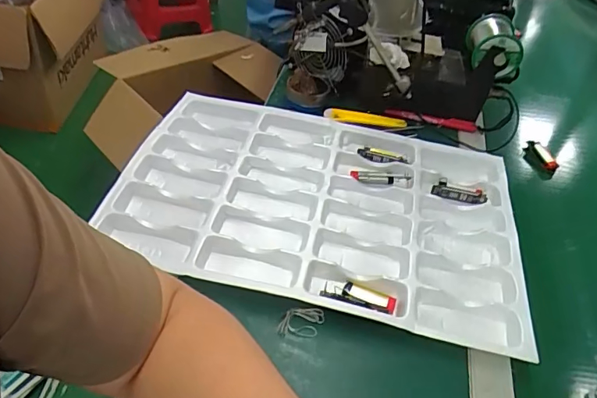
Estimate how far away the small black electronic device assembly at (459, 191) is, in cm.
62.2
